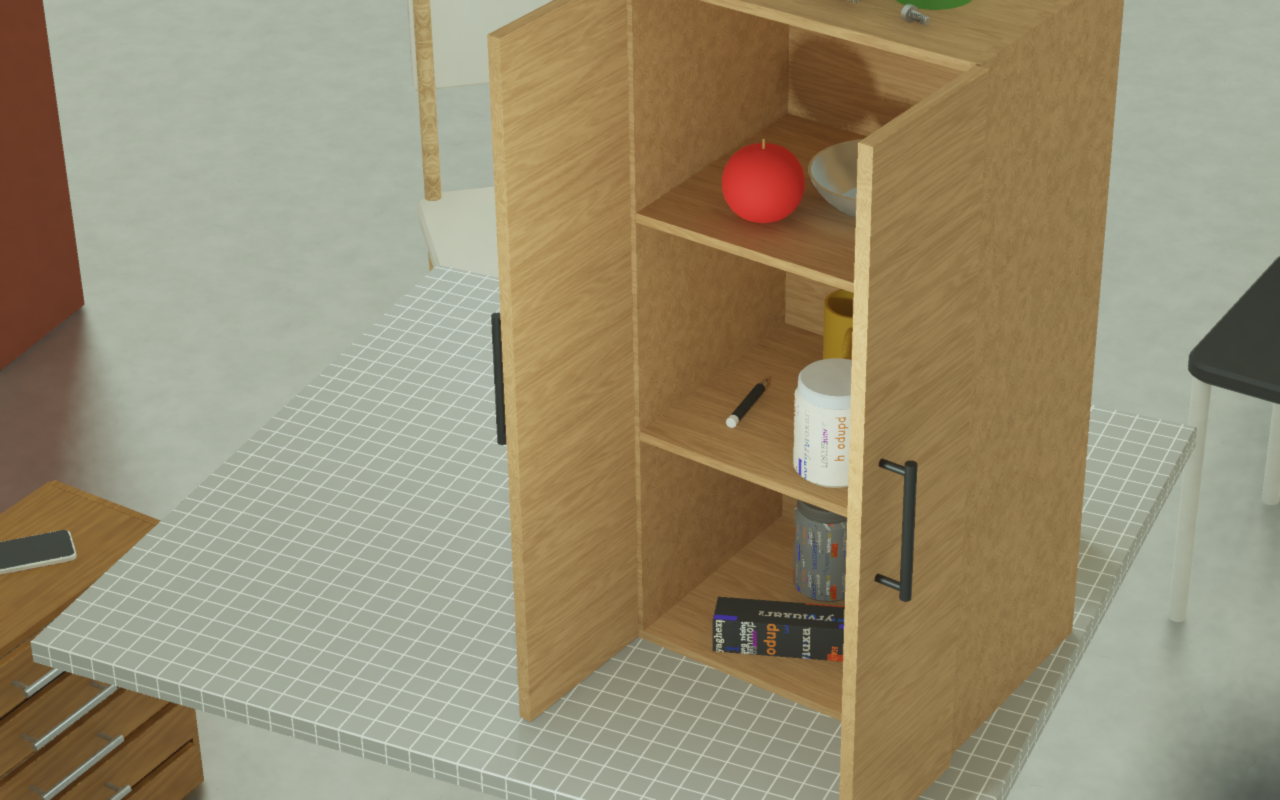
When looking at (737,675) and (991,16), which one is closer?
(991,16)

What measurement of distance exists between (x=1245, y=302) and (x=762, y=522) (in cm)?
139.8

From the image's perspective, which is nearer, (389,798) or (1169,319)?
(389,798)

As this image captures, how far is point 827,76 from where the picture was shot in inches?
108.40

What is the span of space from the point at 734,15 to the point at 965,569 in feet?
1.891

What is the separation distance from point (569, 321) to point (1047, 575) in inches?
22.37

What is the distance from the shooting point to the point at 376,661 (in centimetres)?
285.7

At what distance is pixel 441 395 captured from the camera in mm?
3308

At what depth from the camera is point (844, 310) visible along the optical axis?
2.838 metres

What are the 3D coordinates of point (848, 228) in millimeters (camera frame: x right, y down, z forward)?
(196, -161, 2589)

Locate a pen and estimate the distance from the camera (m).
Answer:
(746, 404), 2.773 m

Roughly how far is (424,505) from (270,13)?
11.126 ft

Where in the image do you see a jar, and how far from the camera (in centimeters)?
[823, 422], 261.6 centimeters

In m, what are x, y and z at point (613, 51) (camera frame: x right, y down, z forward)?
(-0.024, -0.318, 2.519)

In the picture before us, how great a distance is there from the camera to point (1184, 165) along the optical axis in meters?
5.565

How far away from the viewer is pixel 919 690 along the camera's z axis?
8.459 feet

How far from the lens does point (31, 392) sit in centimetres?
487.5

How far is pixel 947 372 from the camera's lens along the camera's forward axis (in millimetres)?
2419

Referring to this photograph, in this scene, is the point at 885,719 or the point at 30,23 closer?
the point at 885,719
